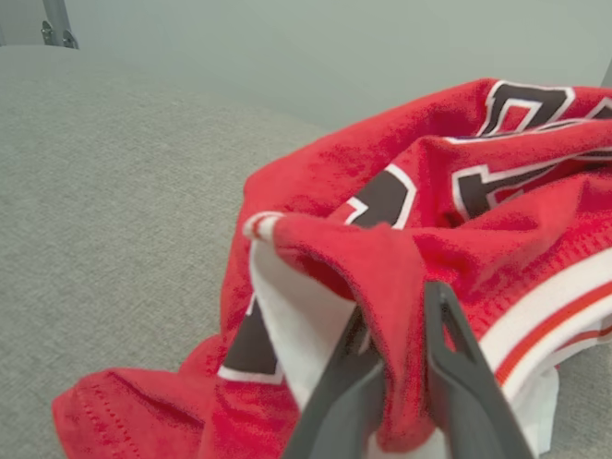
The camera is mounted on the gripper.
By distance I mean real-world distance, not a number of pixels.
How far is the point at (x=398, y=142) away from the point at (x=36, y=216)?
20.5cm
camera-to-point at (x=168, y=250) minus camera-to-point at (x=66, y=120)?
-12.1cm
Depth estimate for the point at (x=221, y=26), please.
78.4cm
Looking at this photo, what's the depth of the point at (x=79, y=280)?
22.6cm
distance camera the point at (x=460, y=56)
57.2cm
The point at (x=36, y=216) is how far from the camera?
26.4cm
